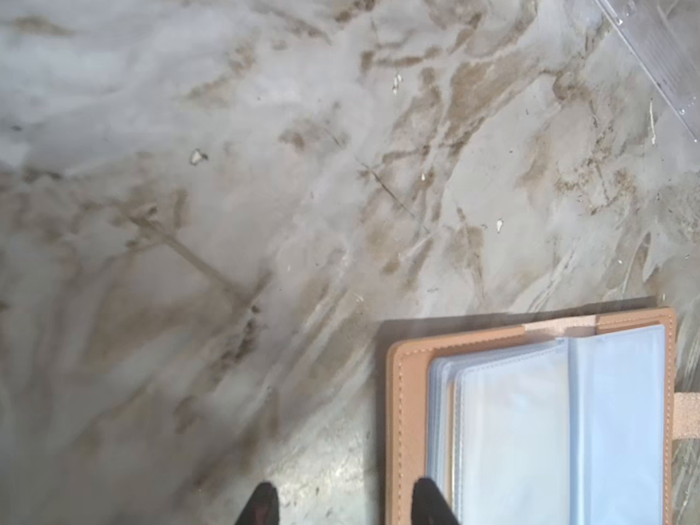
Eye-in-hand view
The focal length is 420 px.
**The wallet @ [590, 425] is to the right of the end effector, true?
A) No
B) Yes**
B

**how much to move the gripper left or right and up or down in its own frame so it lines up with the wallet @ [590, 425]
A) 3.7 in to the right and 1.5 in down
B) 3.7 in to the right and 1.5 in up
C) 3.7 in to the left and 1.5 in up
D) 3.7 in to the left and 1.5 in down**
A

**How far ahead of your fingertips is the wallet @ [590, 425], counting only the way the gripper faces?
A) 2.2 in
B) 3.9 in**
A

